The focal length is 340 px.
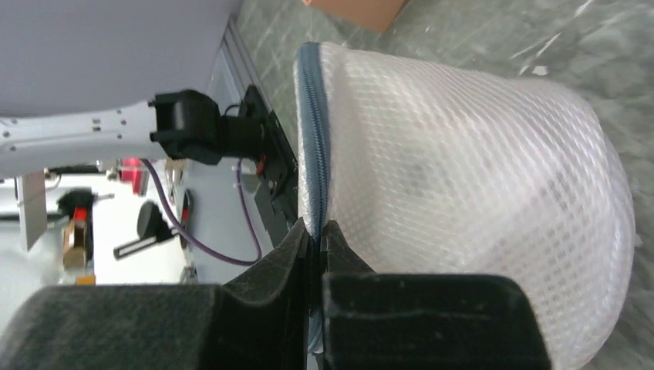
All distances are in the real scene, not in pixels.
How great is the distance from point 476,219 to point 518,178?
0.025 meters

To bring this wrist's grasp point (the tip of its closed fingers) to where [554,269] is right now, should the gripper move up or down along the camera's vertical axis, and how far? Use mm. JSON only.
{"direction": "down", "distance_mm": 20}

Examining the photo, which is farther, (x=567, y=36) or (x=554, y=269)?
(x=567, y=36)

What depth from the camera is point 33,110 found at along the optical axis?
0.639 meters

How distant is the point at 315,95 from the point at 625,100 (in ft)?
0.566

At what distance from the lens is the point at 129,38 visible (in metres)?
0.608

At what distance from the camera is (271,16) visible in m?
0.514

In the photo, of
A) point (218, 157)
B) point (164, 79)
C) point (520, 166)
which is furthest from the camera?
point (164, 79)

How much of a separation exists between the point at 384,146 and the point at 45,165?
44.2 cm

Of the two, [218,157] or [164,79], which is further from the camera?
[164,79]

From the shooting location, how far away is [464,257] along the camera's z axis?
5.69 inches

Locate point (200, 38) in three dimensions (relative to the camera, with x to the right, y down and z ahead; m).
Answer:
(-0.263, -0.288, 0.658)

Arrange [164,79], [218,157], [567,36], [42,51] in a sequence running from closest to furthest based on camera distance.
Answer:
[567,36] → [218,157] → [42,51] → [164,79]

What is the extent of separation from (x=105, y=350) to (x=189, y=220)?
2.937 feet

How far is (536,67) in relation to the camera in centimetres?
21.5

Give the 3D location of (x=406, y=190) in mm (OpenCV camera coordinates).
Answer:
(33, 3, 149)

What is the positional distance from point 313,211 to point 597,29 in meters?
0.199

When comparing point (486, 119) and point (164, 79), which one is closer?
point (486, 119)

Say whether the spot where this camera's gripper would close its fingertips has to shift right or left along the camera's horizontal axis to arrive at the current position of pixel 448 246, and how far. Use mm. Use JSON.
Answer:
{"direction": "right", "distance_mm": 56}

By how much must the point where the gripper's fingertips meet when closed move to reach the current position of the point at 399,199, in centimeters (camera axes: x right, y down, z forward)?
(3.5, -1.2, 0.1)

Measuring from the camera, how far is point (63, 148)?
1.265 ft

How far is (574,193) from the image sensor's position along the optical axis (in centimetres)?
14.7

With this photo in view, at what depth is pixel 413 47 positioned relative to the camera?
11.62 inches

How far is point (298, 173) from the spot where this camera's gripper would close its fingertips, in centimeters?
29.9

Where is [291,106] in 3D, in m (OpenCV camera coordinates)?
(-0.057, -0.106, 0.461)

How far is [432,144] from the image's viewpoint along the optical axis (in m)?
0.146

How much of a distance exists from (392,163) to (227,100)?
57.0 cm
